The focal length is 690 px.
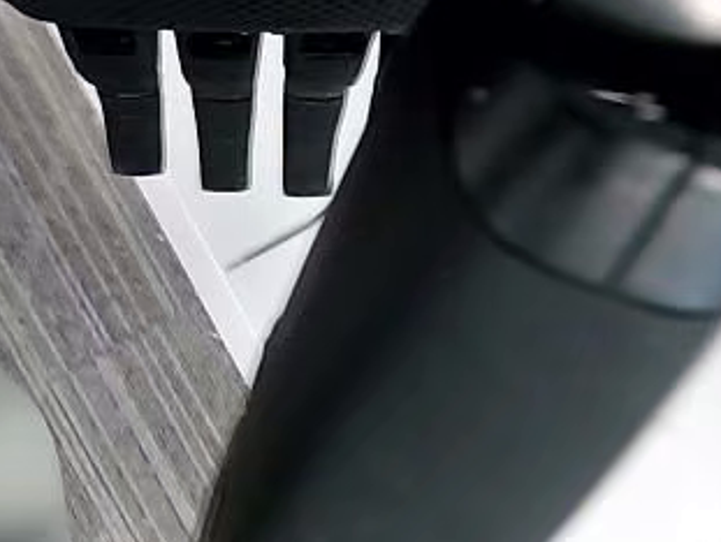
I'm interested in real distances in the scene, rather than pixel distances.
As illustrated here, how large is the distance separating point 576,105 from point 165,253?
0.613 meters

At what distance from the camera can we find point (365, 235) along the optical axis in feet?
0.149

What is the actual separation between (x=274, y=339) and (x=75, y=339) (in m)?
0.575

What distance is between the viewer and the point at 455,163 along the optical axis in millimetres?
41

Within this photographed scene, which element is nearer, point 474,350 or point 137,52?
point 474,350

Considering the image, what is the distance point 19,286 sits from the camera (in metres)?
0.559

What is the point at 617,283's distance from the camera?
4.2 cm

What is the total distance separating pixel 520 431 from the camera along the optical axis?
4.8 cm

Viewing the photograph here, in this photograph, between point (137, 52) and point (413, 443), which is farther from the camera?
point (137, 52)

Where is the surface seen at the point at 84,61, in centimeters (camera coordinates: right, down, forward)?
(-4.7, -3.6, 11.3)

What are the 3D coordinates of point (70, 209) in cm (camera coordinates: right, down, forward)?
(-25.6, -5.5, 58.6)

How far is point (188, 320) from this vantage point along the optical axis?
624 millimetres

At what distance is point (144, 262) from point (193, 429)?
15.7cm

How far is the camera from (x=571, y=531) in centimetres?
33.1

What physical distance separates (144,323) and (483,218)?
1.968 ft

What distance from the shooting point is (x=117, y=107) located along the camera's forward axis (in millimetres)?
133

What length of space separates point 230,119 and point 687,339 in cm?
11.7

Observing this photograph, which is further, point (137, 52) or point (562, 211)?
point (137, 52)

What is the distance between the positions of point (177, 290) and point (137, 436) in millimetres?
133

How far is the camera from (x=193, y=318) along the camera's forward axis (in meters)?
0.626

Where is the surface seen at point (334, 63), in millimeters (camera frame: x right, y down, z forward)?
(-4, -36, 117)
